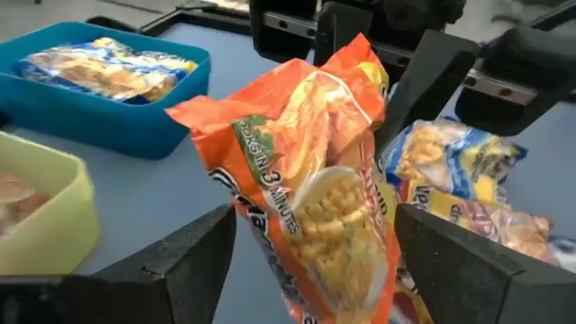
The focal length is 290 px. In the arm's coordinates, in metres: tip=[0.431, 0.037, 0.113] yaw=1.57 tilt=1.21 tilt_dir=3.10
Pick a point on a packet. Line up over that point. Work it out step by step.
Packet: at (314, 180)
Where the gripper would land: (317, 215)
Gap right in the image ~ -0.006 m
Gap up in the image ~ -0.007 m (measured parallel to the ground, though from here the point appears above the landing spot)
Image right, in the arm's axes = (cos(yaw), sin(yaw)) = (cos(1.57), sin(1.57)) = (0.001, 1.000)
Image up, in the arm's axes = (-sin(yaw), cos(yaw)) = (-1.000, 0.001)
Move = gap right * image right + gap up * image up = -0.006 * (0.001, 1.000) + (-0.007) * (-1.000, 0.001) = (0.007, -0.006) m
New position = tip + move = (0.431, 0.037) + (0.007, -0.006) = (0.438, 0.031) m
Length of the move = sqrt(0.007**2 + (-0.006)**2) = 0.009 m
Already lined up (within 0.02 m)? 0.009 < 0.02, so yes
